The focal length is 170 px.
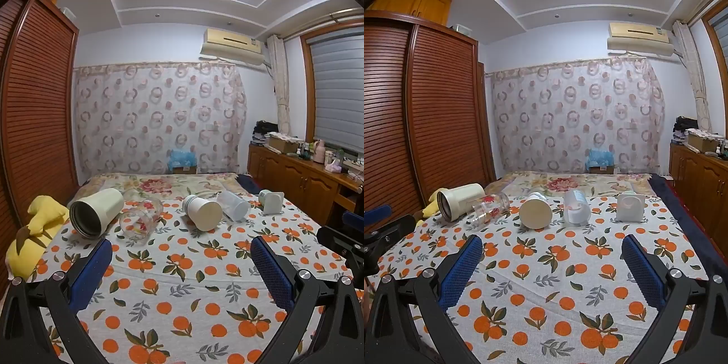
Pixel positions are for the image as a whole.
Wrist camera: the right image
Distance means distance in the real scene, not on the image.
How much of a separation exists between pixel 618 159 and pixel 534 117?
1247 mm

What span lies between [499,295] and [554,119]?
218.9cm

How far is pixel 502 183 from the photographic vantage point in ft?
4.554

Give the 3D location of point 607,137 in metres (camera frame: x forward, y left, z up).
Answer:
(2.051, -0.784, 0.575)

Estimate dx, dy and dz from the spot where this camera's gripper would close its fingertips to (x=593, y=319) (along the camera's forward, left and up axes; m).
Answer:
(0.030, -0.052, -0.127)

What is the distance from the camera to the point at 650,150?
6.176ft

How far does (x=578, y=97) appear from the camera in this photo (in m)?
1.987

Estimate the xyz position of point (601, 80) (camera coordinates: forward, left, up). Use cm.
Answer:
(182.4, -69.2, 129.4)

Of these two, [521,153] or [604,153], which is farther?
[521,153]

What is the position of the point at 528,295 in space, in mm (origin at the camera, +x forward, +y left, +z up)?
(206, 26, -161)

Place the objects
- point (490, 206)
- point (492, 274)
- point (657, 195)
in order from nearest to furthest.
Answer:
point (492, 274) < point (490, 206) < point (657, 195)

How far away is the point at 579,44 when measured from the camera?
1.723 metres

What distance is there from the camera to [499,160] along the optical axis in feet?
8.299

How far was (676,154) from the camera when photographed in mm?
1672

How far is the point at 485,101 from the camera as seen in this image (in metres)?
2.098

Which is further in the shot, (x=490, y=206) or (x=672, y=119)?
(x=672, y=119)

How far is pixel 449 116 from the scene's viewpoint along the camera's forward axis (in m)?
1.051

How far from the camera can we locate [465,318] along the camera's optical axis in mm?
162

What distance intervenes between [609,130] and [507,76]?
1.593 m

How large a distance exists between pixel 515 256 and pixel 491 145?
2282mm

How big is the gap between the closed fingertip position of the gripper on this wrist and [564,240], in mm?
211

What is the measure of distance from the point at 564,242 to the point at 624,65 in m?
2.299

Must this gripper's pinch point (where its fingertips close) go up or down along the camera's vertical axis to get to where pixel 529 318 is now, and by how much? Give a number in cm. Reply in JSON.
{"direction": "down", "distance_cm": 13.2}

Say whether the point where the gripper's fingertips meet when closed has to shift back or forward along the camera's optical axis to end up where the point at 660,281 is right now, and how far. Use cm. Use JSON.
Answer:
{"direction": "back", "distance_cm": 7.0}

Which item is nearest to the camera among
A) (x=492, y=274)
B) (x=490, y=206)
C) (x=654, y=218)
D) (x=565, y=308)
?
(x=565, y=308)

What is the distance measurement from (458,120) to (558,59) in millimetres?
1609

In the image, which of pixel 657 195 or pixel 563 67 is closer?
pixel 657 195
